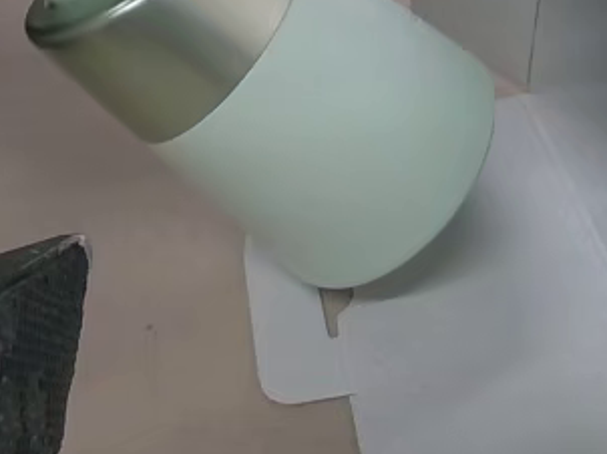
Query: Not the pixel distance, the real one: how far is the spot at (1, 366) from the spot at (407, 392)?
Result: 14.7 centimeters.
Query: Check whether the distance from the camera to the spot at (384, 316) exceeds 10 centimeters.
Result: Yes.
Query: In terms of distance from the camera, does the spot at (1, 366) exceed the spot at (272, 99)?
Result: No.
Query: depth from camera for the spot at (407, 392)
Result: 20.6 centimeters.
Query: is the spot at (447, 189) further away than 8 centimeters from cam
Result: Yes.
